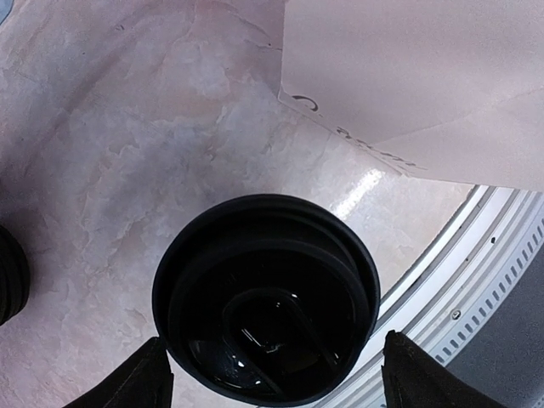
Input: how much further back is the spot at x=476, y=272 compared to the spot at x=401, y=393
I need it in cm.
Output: 15.6
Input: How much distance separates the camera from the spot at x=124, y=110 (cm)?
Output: 19.3
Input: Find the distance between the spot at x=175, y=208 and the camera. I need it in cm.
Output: 20.7
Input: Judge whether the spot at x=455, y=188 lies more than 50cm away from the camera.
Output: Nope
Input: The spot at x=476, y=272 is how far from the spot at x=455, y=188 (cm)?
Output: 8.8
